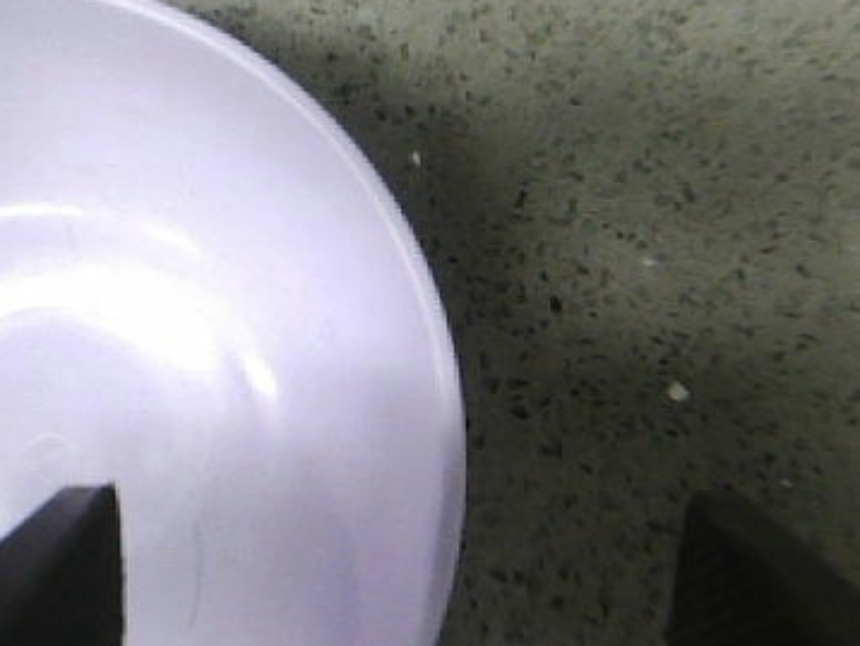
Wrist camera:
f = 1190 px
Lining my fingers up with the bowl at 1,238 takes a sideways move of 0.067 metres to the left.
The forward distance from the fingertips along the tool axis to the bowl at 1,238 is 0.087 metres.
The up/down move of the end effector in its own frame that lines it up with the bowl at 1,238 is 0.006 metres up.
